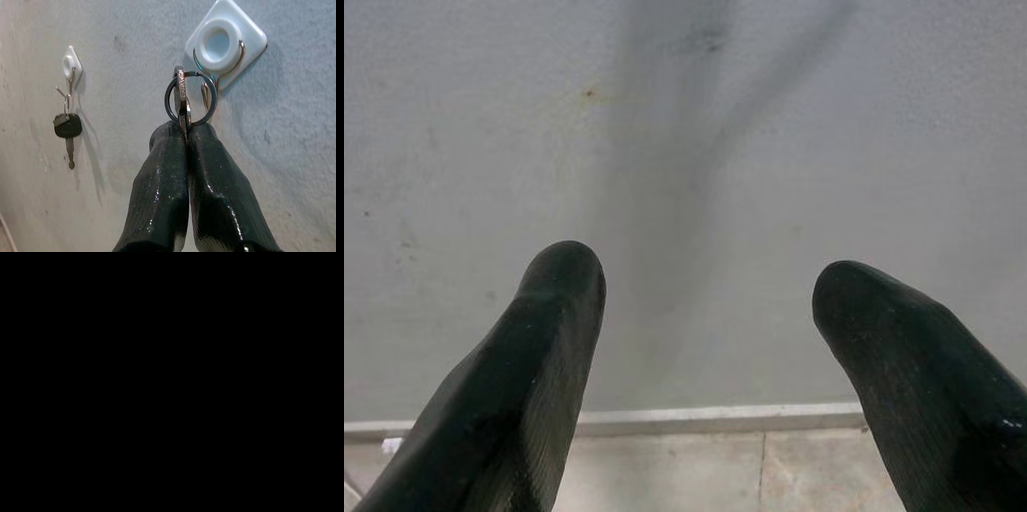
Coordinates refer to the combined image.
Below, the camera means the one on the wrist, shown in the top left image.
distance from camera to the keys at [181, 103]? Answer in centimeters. 10.0 cm.
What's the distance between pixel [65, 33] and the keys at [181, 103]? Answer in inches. 10.0 in.
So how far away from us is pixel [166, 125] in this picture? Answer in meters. 0.101 m.
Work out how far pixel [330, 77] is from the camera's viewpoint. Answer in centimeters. 9.7 cm.
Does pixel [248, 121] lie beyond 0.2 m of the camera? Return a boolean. False
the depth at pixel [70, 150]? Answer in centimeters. 29.2 cm.
